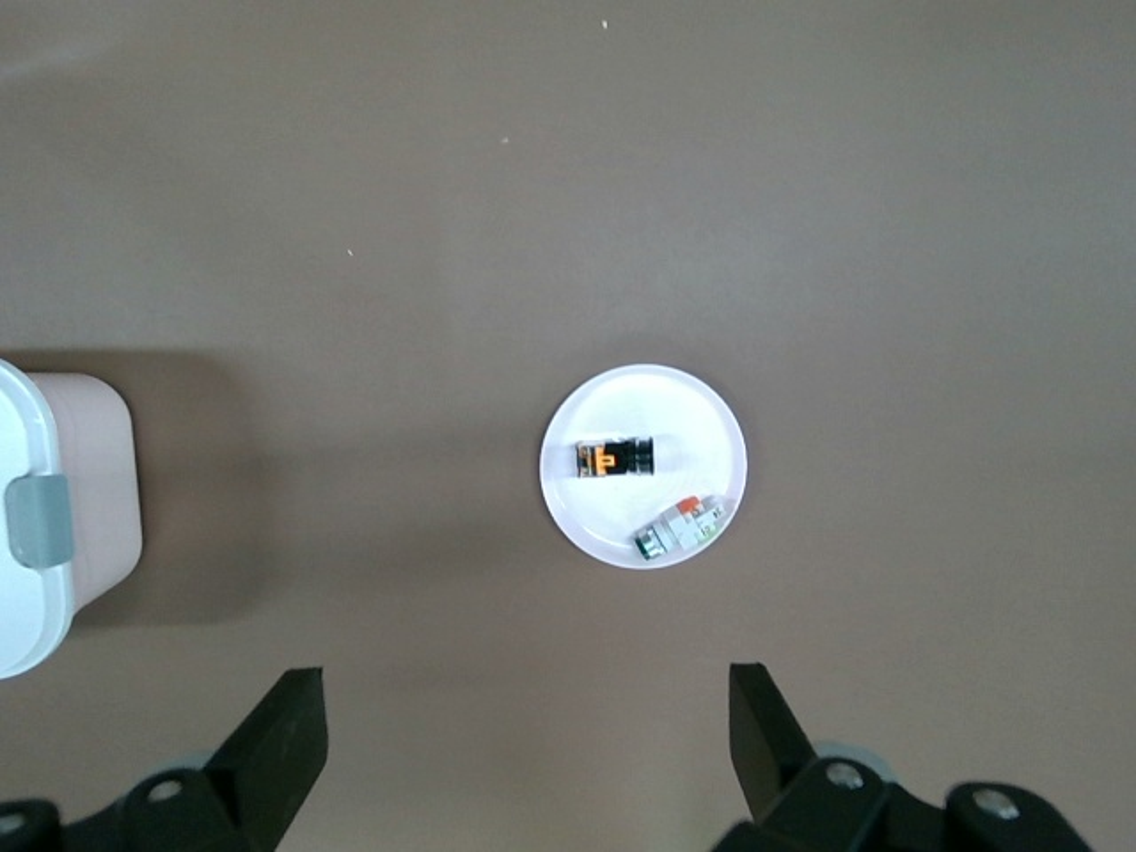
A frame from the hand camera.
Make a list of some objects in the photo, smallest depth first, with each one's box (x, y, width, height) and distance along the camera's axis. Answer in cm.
white plastic container: [0, 360, 142, 318]; 49.4 cm
black orange battery: [577, 437, 78, 40]; 59.1 cm
small clear bottle: [634, 495, 92, 66]; 60.8 cm
white round plate: [540, 364, 207, 206]; 61.9 cm

